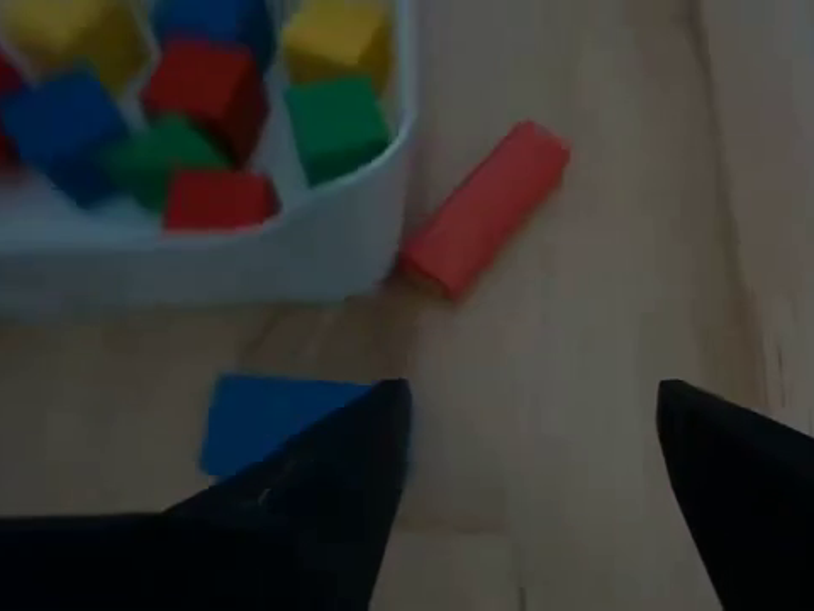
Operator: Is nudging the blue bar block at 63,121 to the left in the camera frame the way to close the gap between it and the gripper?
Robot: no
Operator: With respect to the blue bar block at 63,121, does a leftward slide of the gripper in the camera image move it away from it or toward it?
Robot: toward it
